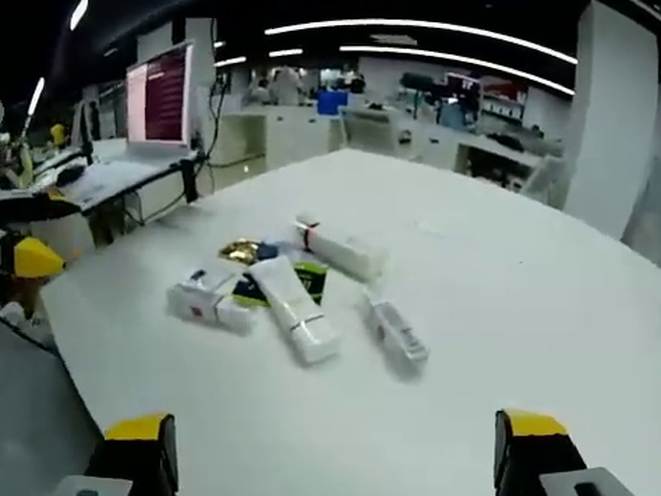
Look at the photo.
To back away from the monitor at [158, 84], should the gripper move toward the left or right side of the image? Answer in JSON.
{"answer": "right"}
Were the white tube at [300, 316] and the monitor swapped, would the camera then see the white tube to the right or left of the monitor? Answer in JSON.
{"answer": "left"}
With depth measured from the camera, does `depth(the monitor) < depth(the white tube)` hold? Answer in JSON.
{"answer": "no"}
